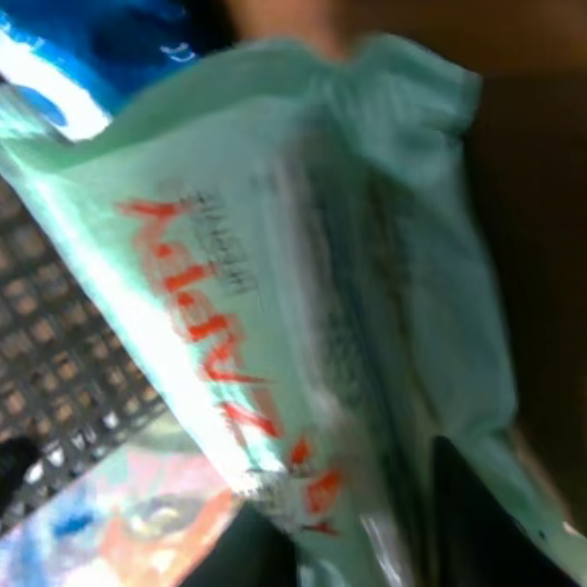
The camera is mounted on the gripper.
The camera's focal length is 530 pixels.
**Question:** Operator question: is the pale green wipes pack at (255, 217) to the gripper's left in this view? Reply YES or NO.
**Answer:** YES

